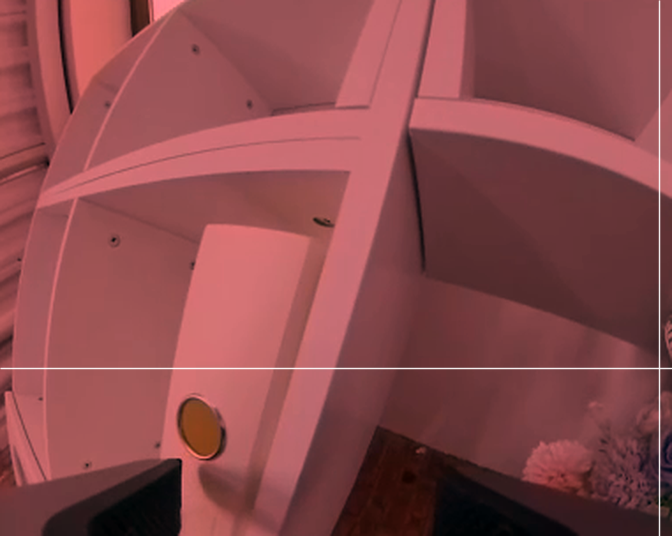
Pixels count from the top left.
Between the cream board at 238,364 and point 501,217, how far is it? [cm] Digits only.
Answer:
14.0
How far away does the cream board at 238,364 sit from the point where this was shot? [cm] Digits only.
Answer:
9.1
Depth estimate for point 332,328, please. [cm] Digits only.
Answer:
8.5
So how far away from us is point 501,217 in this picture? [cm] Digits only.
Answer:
12.8
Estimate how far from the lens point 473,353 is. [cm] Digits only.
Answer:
55.3
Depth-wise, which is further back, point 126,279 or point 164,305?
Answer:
point 164,305
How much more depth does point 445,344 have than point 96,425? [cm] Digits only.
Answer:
35.6
